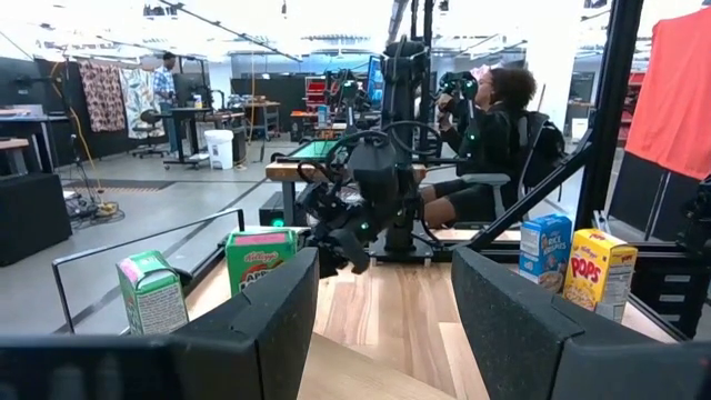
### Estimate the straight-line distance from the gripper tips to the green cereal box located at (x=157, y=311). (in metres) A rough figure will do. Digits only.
0.29

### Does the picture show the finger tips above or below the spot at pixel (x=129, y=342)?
above

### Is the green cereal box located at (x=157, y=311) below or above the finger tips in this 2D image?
below

